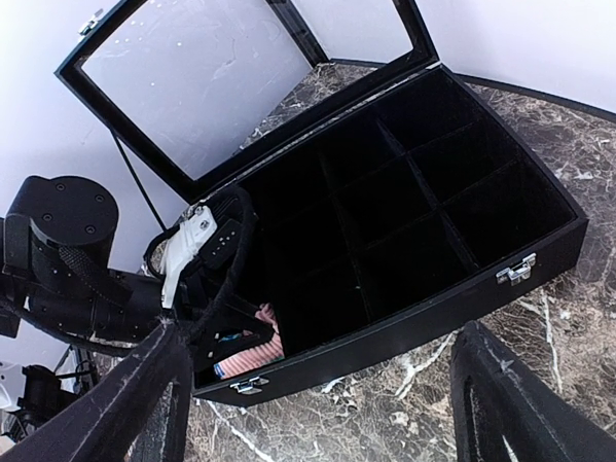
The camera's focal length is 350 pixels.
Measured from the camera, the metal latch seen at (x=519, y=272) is 204 mm away.
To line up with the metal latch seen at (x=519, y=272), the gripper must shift right.
